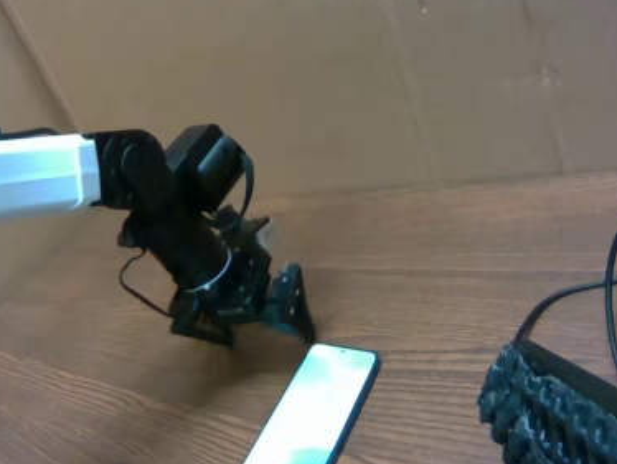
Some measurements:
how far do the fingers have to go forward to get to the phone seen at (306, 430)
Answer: 0.249 metres ahead.
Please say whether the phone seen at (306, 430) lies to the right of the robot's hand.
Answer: Yes
